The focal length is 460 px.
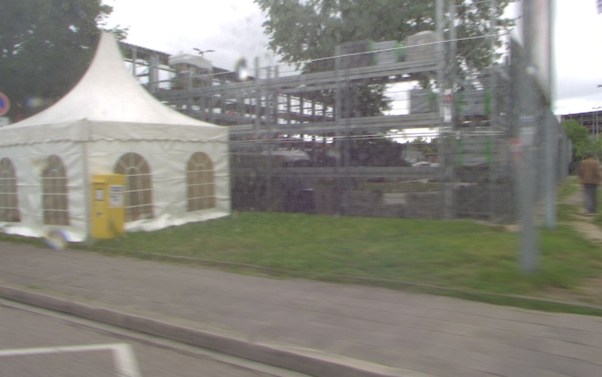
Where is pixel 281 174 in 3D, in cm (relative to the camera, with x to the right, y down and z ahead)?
(-55, -40, 1339)

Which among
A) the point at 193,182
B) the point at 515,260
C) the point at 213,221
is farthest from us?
the point at 193,182

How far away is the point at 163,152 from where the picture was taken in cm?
1082

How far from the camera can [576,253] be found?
6.96 m

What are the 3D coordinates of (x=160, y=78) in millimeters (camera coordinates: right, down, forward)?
(-5352, -4045, 17874)

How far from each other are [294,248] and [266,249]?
53cm

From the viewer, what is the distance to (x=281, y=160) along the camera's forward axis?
13.5 metres

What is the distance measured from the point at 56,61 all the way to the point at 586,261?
1493cm

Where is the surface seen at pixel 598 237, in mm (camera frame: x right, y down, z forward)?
(5864, 938, 8909)

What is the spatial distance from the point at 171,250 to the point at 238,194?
6361mm

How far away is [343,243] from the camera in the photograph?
822 centimetres

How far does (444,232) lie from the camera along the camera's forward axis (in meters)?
9.00

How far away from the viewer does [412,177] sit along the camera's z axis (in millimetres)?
11380

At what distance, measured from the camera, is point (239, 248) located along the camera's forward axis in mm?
8057

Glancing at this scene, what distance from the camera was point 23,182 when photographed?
10.5 metres

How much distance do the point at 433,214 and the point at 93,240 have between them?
7.51m

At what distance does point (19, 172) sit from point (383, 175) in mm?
8442

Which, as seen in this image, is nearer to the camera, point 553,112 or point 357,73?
point 553,112

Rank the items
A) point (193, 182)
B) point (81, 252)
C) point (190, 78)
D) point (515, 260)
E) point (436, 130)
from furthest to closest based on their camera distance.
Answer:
1. point (190, 78)
2. point (193, 182)
3. point (436, 130)
4. point (81, 252)
5. point (515, 260)

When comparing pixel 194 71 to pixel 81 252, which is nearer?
pixel 81 252

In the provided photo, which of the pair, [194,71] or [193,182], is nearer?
[193,182]

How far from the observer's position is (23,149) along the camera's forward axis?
10.5 m

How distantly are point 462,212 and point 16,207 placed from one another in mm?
11659
